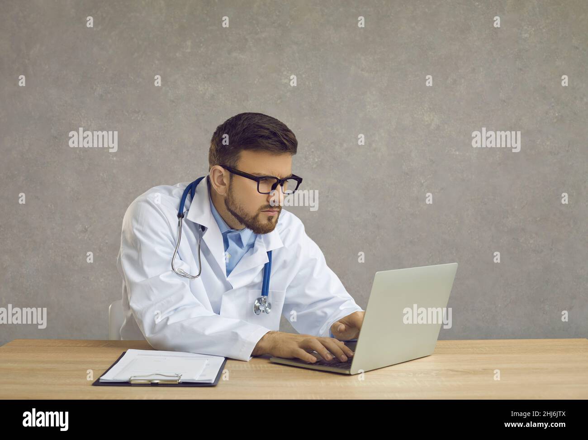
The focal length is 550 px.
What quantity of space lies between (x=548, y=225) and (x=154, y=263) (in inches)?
104

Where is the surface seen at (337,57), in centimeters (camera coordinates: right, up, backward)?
(26, 97, -328)

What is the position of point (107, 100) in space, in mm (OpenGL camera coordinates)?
(-1099, 705, -3219)

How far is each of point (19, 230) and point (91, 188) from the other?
49 centimetres

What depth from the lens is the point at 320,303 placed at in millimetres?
1880

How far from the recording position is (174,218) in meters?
1.75

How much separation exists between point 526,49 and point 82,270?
2993 millimetres

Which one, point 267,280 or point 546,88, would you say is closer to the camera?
point 267,280

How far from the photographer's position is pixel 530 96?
3340mm

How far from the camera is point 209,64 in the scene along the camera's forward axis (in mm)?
3252

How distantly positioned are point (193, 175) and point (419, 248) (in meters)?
1.44

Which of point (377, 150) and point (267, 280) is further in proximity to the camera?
point (377, 150)

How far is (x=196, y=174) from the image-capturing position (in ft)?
10.7

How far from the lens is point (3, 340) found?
331 cm

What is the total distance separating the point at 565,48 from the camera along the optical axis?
3338 mm

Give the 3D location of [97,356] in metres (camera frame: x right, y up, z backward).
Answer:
(-0.50, -0.35, -1.40)

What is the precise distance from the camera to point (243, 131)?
1781 mm

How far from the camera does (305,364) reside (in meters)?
1.29

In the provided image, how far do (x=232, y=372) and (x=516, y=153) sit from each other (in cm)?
268

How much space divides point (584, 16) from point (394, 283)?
2.97 metres
